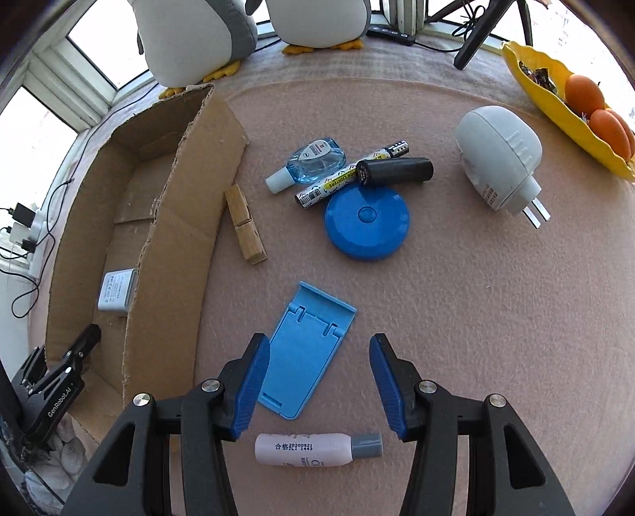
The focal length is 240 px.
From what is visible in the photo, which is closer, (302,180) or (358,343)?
(358,343)

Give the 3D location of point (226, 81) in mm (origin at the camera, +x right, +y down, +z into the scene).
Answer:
(-120, -251, 227)

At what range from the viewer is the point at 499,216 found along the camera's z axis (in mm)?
132

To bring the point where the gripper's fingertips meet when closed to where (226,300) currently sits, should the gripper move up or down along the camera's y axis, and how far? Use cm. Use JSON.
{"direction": "up", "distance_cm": 2.0}

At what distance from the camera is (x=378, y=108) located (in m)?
0.17

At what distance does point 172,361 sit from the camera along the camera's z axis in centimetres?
11.9

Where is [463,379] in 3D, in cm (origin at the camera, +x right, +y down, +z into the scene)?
(8.5, 6.1, 11.6)

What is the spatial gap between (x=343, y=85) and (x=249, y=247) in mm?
181

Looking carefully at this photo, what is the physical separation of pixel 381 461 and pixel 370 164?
0.565 ft

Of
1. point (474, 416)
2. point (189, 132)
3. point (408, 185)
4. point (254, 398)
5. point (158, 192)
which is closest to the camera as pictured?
point (474, 416)

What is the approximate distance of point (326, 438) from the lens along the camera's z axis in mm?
112

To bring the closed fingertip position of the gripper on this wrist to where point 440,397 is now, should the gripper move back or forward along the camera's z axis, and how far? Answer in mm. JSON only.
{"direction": "back", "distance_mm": 62}

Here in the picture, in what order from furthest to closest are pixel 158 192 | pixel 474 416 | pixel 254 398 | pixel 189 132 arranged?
pixel 158 192 → pixel 189 132 → pixel 254 398 → pixel 474 416

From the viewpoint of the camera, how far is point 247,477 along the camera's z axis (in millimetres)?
121

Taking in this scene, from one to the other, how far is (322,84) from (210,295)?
218mm

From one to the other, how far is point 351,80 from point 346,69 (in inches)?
1.19

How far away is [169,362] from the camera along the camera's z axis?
0.380 ft

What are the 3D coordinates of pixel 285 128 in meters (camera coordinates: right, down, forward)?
(-0.028, -0.125, 0.179)

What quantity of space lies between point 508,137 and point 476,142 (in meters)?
0.02

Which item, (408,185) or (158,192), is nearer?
(408,185)

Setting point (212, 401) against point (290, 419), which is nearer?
point (212, 401)

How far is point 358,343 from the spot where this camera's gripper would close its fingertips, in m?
0.02

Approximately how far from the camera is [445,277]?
131mm

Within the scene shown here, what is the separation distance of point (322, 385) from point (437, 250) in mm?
105

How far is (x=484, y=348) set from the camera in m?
0.12

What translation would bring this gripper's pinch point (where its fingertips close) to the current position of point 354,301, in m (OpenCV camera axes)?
(0.019, -0.022, 0.009)

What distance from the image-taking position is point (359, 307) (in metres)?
0.14
